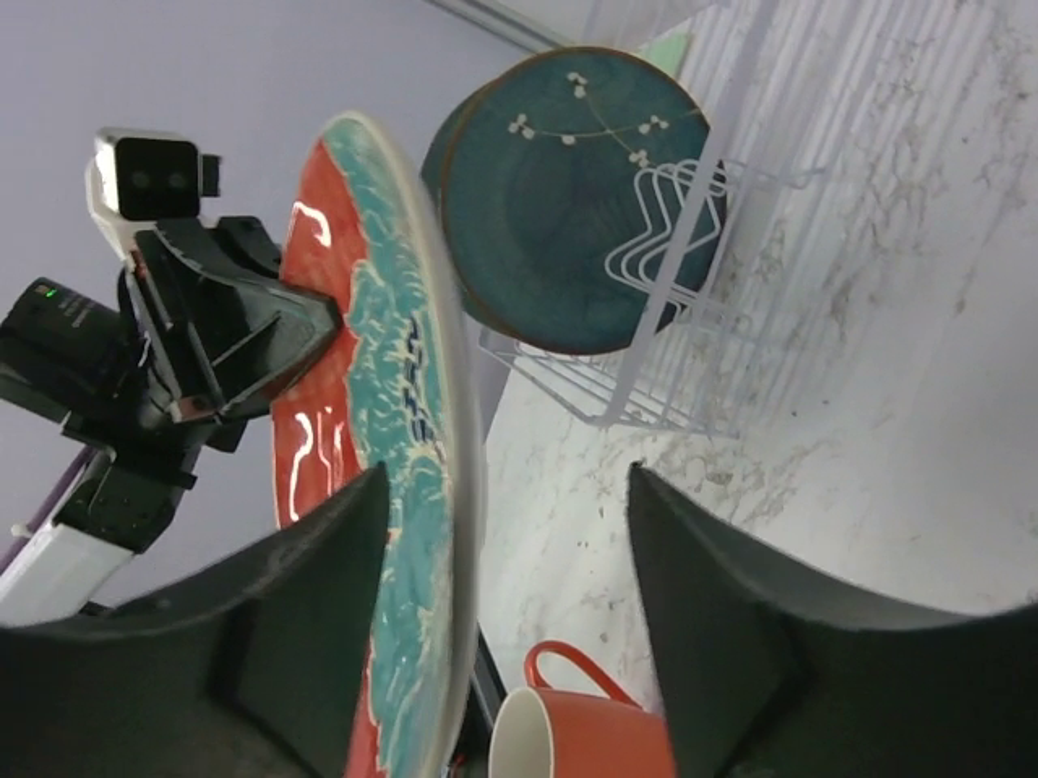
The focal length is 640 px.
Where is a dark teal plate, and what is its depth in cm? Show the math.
Pixel: (549, 145)
Edges: (499, 329), (603, 49)
Apparent span = sqrt((603 - 499)^2 + (329 - 49)^2) = 299 px
Physical span ≈ 20.6 cm
Distance from the camera = focal length * physical span / apparent span = 640 * 20.6 / 299 = 44.1 cm
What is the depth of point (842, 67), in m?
0.424
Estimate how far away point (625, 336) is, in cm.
47.5
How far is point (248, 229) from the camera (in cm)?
32.6
